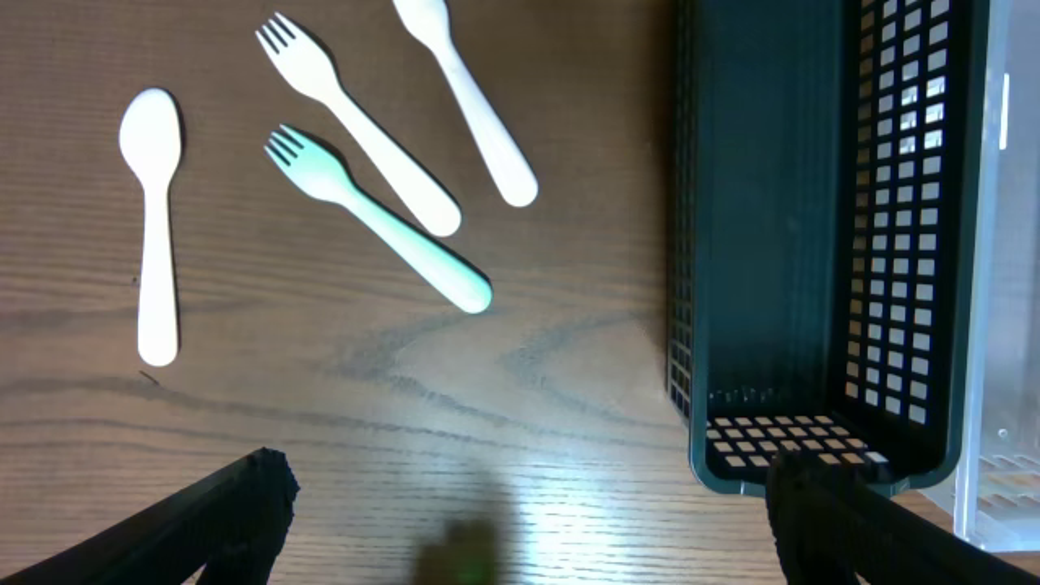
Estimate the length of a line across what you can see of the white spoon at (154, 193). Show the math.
Real span ≈ 15.6 cm
Endpoints: (145, 92), (170, 360)
Apparent span = √((170 - 145)² + (360 - 92)²) = 269 px
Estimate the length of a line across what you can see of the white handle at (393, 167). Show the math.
Real span ≈ 10.5 cm
Endpoints: (326, 100), (456, 230)
Apparent span = √((456 - 326)² + (230 - 100)²) = 184 px
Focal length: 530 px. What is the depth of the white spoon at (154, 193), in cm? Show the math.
Depth = focal length × real span / apparent span = 530 × 15.6 / 269 = 30.7 cm
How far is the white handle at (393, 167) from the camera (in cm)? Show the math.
Depth = focal length × real span / apparent span = 530 × 10.5 / 184 = 30.2 cm
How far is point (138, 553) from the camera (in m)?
0.061
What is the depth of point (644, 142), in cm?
31.3
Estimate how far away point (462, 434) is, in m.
0.325
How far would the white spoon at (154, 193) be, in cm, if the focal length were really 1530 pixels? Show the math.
Depth = focal length × real span / apparent span = 1530 × 15.6 / 269 = 88.7 cm
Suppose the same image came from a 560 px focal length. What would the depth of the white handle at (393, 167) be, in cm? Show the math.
Depth = focal length × real span / apparent span = 560 × 10.5 / 184 = 32.0 cm
